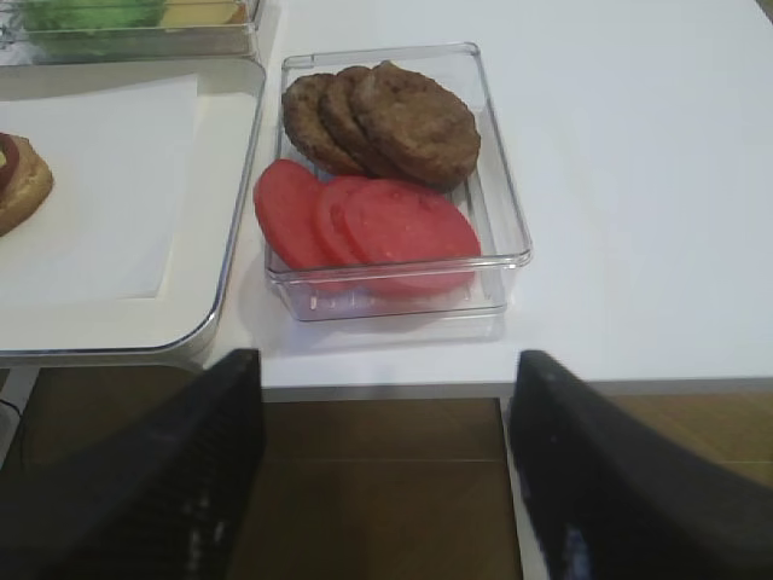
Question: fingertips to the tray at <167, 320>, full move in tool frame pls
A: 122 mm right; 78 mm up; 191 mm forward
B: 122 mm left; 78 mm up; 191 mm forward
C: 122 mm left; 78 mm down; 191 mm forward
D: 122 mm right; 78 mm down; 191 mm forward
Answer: C: 122 mm left; 78 mm down; 191 mm forward

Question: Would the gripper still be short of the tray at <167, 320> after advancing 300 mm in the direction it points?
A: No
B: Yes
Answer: A: No

